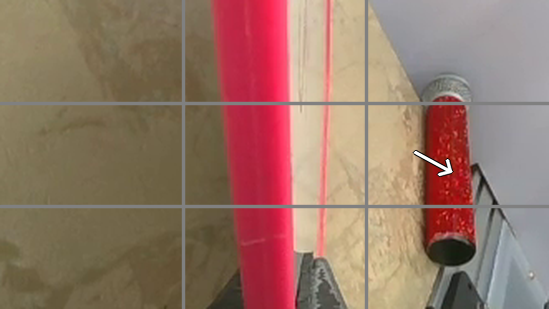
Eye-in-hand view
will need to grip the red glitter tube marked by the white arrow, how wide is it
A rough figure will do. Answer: Approximately 4 cm.
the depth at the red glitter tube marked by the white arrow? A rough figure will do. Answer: I'd say 57 cm.
